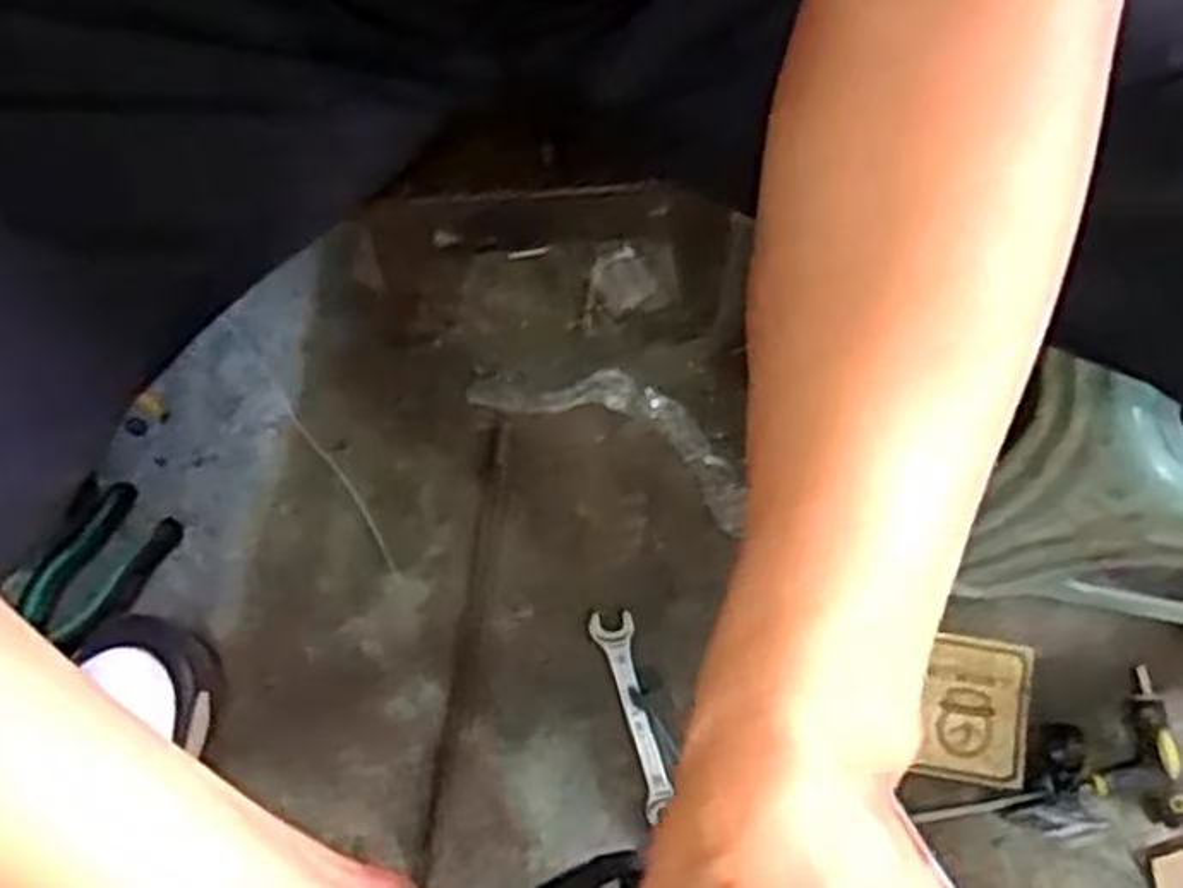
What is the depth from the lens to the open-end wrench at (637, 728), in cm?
79.0
